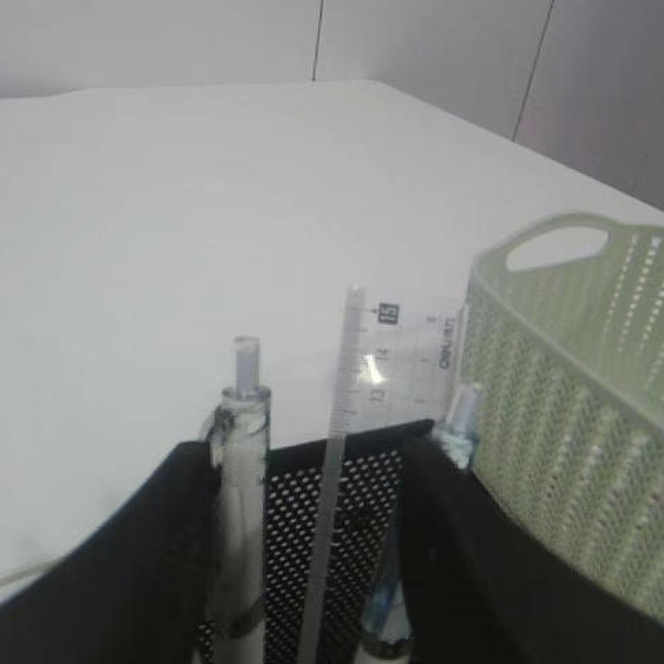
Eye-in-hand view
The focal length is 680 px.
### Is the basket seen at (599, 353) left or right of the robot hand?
right

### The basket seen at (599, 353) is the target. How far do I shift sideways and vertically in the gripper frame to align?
6.2 inches right, 3.1 inches down

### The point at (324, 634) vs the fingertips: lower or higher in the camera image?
lower

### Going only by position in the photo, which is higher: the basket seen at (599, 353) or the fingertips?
the basket seen at (599, 353)

